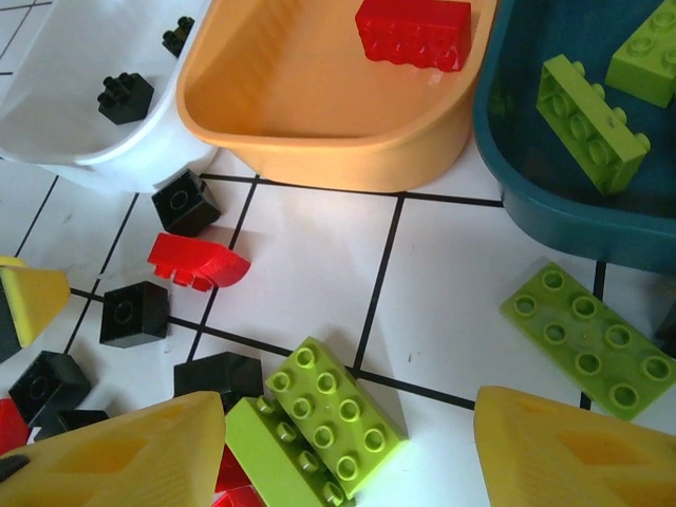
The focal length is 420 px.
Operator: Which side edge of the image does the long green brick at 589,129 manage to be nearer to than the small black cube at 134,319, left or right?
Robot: Right
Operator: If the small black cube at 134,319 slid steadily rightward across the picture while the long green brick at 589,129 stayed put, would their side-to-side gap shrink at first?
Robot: Yes
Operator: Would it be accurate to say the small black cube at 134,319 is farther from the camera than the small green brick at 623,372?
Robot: Yes
